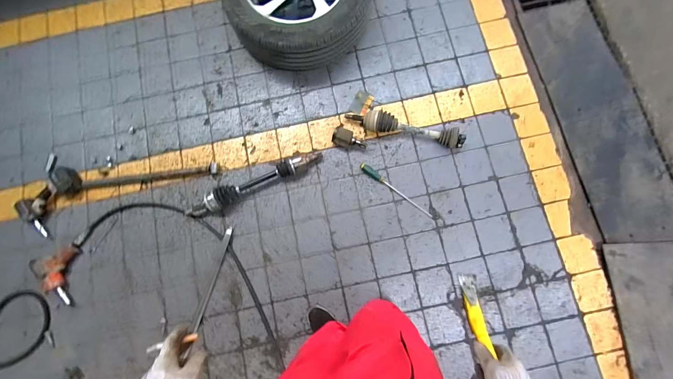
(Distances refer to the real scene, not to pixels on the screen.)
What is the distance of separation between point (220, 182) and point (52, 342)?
0.966 m

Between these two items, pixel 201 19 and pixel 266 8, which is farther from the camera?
pixel 201 19

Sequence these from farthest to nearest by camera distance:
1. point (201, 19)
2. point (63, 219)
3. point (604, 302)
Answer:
point (201, 19) > point (63, 219) > point (604, 302)

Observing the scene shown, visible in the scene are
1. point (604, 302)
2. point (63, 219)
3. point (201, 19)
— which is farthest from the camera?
point (201, 19)

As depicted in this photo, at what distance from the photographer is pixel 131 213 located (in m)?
1.331

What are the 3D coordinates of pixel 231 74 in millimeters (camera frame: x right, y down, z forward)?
(-507, -556, 1429)

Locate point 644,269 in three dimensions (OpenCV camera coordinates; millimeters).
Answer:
(1305, 338, 1252)

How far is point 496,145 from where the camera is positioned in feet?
4.373

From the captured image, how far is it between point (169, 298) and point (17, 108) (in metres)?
1.195

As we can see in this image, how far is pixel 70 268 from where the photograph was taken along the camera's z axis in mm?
1279

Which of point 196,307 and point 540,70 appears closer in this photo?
point 196,307

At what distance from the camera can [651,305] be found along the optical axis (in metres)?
1.208

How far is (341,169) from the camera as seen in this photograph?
4.373 ft

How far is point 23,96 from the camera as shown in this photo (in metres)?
1.433

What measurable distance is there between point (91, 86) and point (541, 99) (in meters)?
2.170

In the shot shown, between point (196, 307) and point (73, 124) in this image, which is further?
point (73, 124)

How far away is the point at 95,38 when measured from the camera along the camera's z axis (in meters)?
1.460

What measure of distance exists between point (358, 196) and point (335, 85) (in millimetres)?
549

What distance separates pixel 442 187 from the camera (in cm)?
131.4

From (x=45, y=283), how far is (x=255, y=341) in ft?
3.021

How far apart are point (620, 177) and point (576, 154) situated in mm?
207

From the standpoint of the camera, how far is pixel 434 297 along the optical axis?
122.9 centimetres

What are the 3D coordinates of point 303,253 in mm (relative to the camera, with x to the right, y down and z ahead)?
(-141, 275, 1272)
